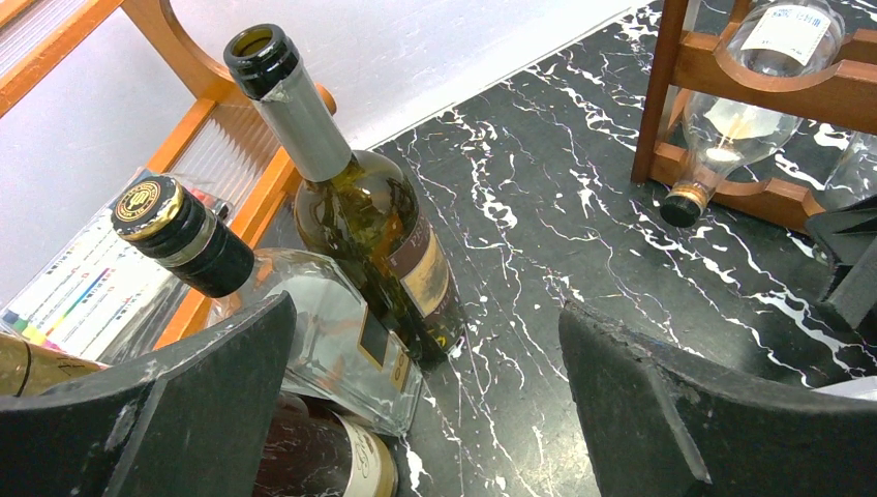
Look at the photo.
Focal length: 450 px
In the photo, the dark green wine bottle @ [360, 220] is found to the left of the gripper.
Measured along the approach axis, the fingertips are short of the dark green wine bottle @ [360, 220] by 3.4 inches.
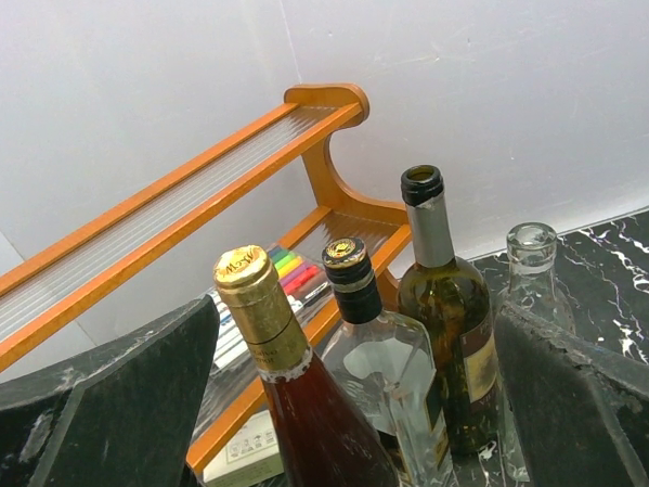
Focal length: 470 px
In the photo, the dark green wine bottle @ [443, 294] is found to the right of the gripper.
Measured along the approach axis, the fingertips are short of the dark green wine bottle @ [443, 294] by 4.7 inches.
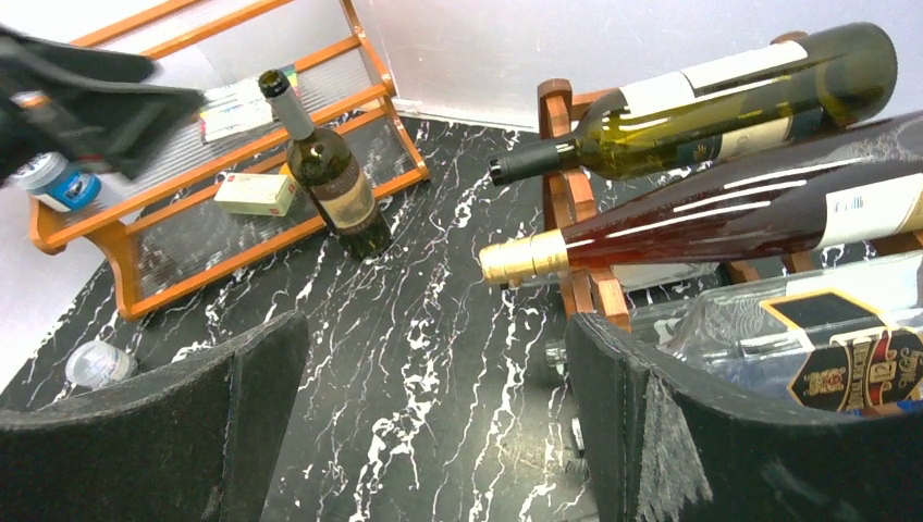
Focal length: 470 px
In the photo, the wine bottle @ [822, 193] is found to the right of the gripper.
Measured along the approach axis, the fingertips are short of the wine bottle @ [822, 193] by 5.2 inches.
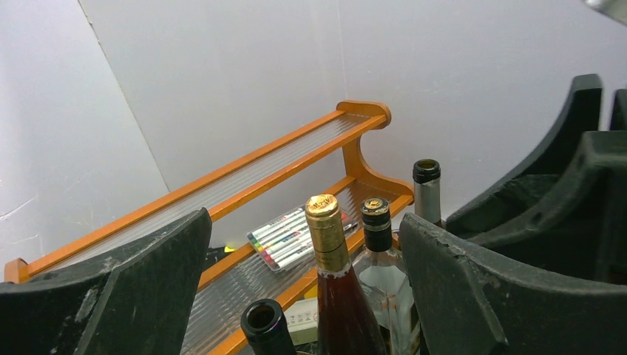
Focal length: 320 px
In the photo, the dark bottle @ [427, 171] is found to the right of the gripper.
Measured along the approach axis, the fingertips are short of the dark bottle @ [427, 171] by 5.4 inches.
